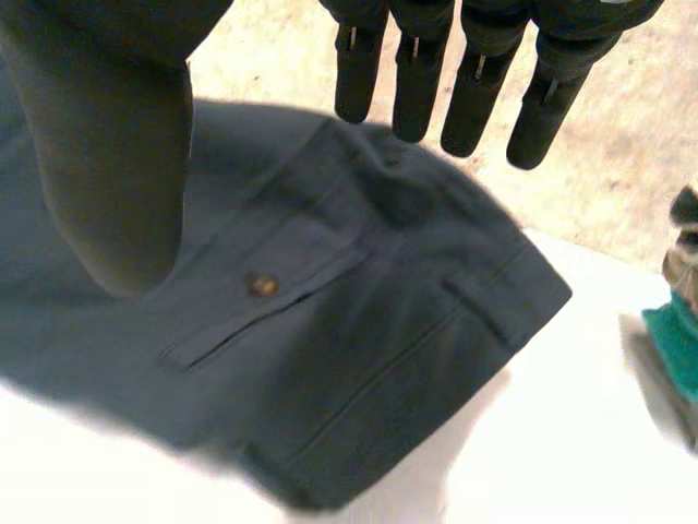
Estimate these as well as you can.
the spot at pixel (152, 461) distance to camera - 0.218 m.
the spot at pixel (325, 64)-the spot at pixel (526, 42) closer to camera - The spot at pixel (526, 42).
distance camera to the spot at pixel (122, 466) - 0.213 m.
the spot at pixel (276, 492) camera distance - 0.212 m.
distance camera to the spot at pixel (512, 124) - 0.651 m.
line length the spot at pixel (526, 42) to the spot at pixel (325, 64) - 0.317 m.
